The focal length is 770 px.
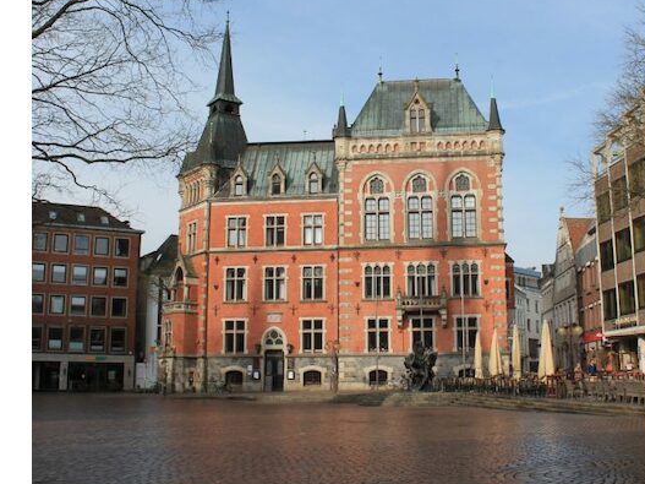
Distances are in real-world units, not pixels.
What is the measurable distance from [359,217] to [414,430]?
3047 centimetres

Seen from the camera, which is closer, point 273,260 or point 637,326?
point 637,326

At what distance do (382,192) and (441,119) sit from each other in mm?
5967

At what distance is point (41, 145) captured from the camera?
12.7 metres

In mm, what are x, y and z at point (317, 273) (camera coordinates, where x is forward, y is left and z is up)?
(47948, 303, -1975)

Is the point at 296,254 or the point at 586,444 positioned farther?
the point at 296,254

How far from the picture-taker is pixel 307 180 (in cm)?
4959

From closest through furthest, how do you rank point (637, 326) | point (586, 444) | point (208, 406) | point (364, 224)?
point (586, 444) → point (208, 406) → point (637, 326) → point (364, 224)

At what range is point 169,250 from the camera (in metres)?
69.1

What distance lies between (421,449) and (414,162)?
115ft

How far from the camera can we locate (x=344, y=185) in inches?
1882

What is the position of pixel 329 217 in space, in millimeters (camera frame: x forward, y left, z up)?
(48385, -461, 1535)

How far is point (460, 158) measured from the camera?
46.7 metres

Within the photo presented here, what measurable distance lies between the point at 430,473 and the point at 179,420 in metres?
12.7

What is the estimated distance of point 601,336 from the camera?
48980 millimetres

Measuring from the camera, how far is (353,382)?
45.8 metres

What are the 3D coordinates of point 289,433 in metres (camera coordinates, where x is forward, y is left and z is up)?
(17.06, 0.73, -4.22)

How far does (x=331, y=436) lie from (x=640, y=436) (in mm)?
6162

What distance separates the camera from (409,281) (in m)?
46.4

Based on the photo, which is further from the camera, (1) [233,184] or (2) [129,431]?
(1) [233,184]

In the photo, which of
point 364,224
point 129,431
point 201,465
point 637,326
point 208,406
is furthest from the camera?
point 364,224

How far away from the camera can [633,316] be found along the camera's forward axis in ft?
133

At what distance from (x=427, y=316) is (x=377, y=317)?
299 cm
